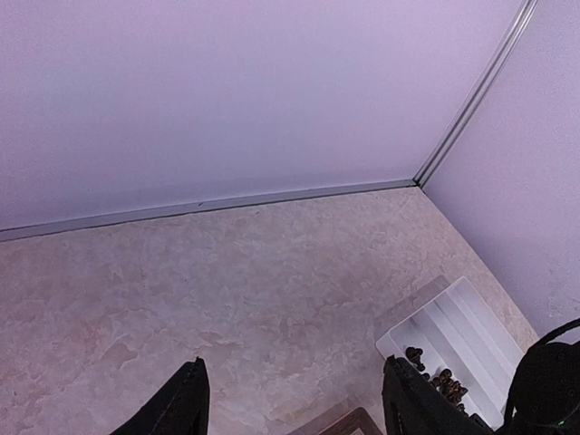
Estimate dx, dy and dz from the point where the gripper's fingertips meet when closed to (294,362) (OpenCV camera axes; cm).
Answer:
(0.2, 12.9, 27.7)

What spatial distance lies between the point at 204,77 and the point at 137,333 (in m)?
0.324

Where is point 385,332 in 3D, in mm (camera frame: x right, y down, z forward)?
(143, 172, 451)

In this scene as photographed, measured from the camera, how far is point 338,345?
0.409 m

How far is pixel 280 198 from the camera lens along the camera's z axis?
60.7 centimetres

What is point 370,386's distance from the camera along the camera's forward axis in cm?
37.7

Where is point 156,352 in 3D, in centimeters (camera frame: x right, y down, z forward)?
(-15.2, 15.2, 31.8)

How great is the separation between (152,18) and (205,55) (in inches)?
3.35

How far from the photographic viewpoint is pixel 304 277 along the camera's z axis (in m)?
0.474

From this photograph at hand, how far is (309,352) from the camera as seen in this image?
0.388m

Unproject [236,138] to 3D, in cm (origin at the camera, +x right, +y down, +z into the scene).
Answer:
(-8.4, -12.3, 47.7)

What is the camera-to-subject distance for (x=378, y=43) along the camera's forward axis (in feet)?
1.500

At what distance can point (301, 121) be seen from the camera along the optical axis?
51.8cm

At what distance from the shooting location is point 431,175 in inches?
34.25

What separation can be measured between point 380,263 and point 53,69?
1.872 feet

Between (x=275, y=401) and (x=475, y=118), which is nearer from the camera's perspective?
(x=275, y=401)

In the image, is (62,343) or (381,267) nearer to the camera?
(62,343)

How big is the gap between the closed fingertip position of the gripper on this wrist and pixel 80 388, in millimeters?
303

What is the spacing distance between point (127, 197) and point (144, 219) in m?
0.049

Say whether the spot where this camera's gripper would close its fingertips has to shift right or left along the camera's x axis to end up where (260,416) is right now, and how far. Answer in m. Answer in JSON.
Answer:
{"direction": "left", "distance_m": 0.035}

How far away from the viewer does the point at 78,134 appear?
0.333 m

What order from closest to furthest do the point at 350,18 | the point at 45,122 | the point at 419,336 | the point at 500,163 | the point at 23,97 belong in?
the point at 23,97, the point at 45,122, the point at 350,18, the point at 419,336, the point at 500,163

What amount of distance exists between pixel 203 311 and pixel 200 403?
0.310 metres

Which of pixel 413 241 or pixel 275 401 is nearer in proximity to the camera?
pixel 275 401

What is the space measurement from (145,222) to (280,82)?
11.21 inches

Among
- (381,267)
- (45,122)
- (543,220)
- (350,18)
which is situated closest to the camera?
(45,122)

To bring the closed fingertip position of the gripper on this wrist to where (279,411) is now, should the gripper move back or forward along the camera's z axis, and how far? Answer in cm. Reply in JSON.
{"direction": "forward", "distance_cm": 22.5}
